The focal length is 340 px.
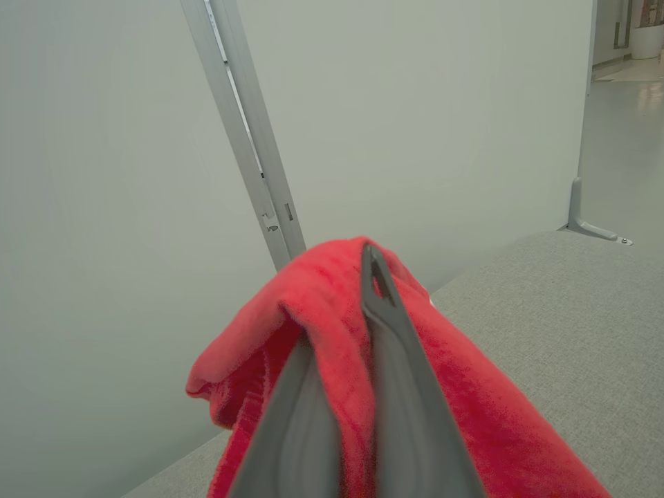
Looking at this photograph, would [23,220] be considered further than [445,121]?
No

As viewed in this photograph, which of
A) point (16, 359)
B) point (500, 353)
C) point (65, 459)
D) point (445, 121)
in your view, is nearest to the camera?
point (500, 353)

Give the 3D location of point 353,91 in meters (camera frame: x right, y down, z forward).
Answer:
(0.038, -0.289, 0.606)

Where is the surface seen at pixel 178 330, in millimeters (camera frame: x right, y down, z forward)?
(-247, 132, 553)

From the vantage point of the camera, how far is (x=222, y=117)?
1.659 feet

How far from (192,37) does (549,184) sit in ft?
3.255

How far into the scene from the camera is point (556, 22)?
80.4 centimetres

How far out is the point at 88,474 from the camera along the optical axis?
21.11 inches

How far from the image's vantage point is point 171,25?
43.6cm

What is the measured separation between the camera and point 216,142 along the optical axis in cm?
51.0

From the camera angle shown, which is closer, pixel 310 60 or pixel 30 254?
pixel 30 254

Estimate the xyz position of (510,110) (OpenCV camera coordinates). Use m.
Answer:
(0.442, -0.344, 0.798)

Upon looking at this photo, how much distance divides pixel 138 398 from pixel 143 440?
0.277ft

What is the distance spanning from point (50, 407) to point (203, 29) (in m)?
0.580

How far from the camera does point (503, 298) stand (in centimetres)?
48.6

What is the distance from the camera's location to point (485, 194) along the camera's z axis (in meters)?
0.851

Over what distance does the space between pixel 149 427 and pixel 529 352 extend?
0.593 m

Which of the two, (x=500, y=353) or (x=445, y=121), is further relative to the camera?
(x=445, y=121)

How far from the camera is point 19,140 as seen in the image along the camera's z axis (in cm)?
39.2

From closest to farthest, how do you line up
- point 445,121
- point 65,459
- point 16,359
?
point 16,359 < point 65,459 < point 445,121

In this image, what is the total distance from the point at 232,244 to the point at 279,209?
0.101 metres

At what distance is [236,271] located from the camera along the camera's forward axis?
57.7 centimetres

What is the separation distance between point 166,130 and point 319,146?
9.80 inches
